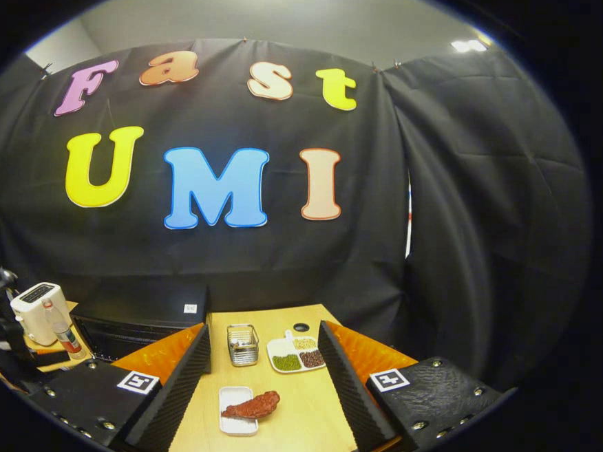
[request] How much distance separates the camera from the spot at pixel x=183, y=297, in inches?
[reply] approximately 18.1 in
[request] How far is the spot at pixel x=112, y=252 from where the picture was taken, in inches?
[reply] approximately 20.5 in
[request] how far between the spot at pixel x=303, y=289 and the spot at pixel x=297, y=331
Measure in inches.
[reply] approximately 8.4 in
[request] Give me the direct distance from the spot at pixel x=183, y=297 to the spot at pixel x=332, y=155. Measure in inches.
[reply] approximately 29.1 in
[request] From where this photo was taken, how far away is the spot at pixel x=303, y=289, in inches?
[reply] approximately 31.8 in
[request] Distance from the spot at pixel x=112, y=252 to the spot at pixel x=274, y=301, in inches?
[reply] approximately 24.3 in
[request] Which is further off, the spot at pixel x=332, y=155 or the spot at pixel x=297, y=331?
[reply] the spot at pixel x=332, y=155
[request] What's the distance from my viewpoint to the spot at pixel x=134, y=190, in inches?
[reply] approximately 21.3 in
